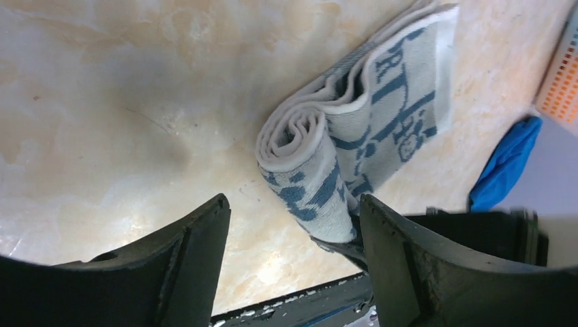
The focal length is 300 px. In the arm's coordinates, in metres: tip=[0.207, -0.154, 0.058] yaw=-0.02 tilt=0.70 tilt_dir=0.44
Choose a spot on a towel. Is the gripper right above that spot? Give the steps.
Towel: pixel (350, 127)
Spot straight below the gripper: (279, 189)
Error right in the image ≈ 0.060 m
Error up in the image ≈ 0.015 m
Image right, in the arm's axes = (cos(yaw), sin(yaw)) = (cos(-0.02), sin(-0.02)) = (1.000, -0.020)
Image up, in the arm's axes = (-sin(yaw), cos(yaw)) = (0.020, 1.000)
Move = error right · image right + error up · image up = 0.060 · (1.000, -0.020) + 0.015 · (0.020, 1.000) = (0.060, 0.014) m
Goal = tip + move = (0.207, -0.154) + (0.060, 0.014) = (0.267, -0.140) m
Distance to move = √(0.060² + 0.014²) = 0.062 m
Lined up (within 0.02 m)? 0.062 ≥ 0.02, so no
